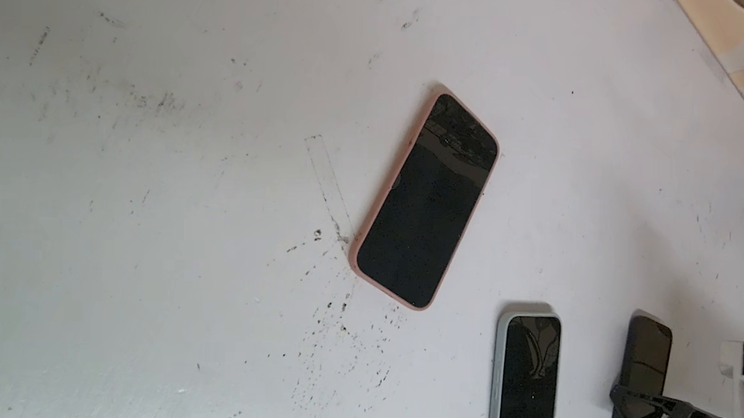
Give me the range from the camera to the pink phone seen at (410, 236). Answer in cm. Seen from the camera, the pink phone seen at (410, 236) lies at a depth of 31.1 cm.
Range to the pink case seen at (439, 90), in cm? Looking through the camera, the pink case seen at (439, 90) is about 33.8 cm away.
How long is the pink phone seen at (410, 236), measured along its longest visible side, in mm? The maximum extent of the pink phone seen at (410, 236) is roughly 149 mm.
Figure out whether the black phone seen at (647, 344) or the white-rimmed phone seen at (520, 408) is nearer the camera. When the white-rimmed phone seen at (520, 408) and the black phone seen at (647, 344) are compared by distance to the camera, the closer is the white-rimmed phone.
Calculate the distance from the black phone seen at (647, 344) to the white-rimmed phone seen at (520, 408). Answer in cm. Measured in 3D, the distance from the black phone seen at (647, 344) to the white-rimmed phone seen at (520, 408) is 20.2 cm.
